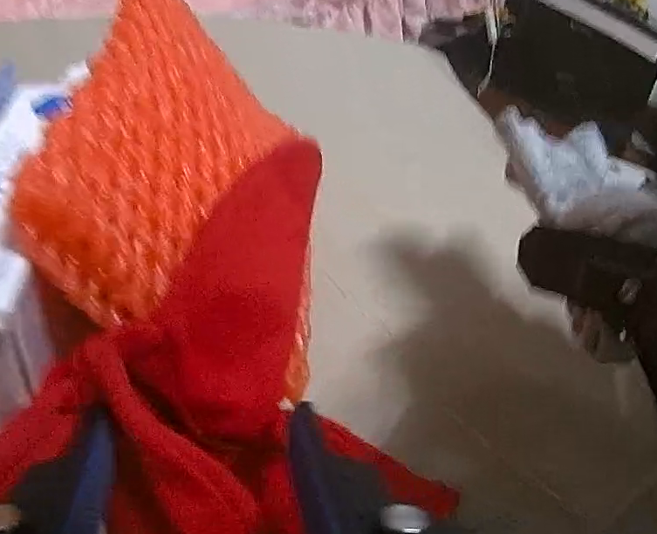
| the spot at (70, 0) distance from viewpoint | 52 centimeters |
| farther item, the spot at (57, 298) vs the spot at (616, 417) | the spot at (616, 417) |
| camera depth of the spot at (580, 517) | 14 centimeters |
